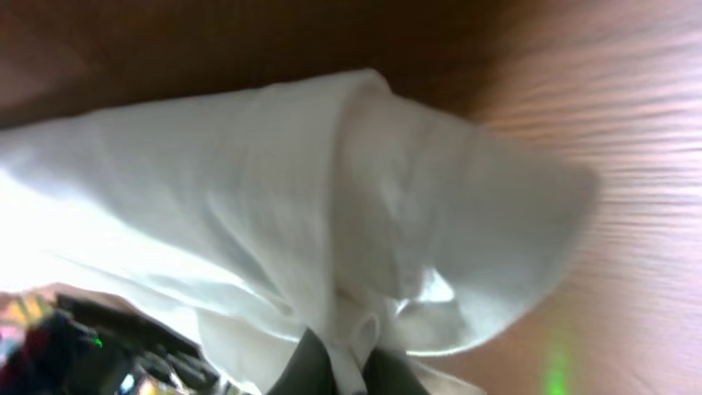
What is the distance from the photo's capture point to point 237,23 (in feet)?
0.222

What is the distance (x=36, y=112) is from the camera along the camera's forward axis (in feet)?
0.412

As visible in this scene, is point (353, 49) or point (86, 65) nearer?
point (353, 49)

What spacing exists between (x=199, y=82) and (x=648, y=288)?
114mm

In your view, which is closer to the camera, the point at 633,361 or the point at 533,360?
the point at 633,361

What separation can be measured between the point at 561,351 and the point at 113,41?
6.21 inches

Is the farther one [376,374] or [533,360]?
[533,360]

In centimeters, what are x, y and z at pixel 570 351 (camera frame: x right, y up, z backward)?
(7.2, -5.1, -11.5)

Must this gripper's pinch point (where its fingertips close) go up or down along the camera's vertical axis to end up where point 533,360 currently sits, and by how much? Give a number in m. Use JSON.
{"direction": "down", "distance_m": 0.025}

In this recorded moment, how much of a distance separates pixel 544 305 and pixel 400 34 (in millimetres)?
86

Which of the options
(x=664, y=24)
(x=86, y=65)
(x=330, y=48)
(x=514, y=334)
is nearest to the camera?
(x=664, y=24)

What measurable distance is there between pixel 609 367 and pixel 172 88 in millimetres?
153

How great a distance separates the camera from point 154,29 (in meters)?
0.076

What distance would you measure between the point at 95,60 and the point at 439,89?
88mm

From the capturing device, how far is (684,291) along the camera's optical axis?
3.03 inches

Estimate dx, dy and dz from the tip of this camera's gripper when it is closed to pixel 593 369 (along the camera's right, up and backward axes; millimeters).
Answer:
(82, -23, -23)

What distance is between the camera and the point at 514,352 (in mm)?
129

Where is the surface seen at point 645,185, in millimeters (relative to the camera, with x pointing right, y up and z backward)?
(52, 2, -62)

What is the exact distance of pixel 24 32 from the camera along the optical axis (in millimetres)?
94

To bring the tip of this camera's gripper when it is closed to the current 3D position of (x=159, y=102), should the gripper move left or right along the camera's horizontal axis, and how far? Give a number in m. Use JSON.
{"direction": "left", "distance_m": 0.050}

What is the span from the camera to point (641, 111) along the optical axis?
0.174ft

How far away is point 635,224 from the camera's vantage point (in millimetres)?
69

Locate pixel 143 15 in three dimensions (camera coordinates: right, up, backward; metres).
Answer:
(-0.044, 0.038, -0.075)

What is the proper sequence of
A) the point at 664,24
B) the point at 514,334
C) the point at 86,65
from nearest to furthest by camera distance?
the point at 664,24 < the point at 86,65 < the point at 514,334

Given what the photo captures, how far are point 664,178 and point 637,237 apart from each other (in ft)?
0.055

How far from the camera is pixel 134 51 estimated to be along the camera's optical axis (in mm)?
84

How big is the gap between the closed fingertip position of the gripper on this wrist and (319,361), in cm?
3.1
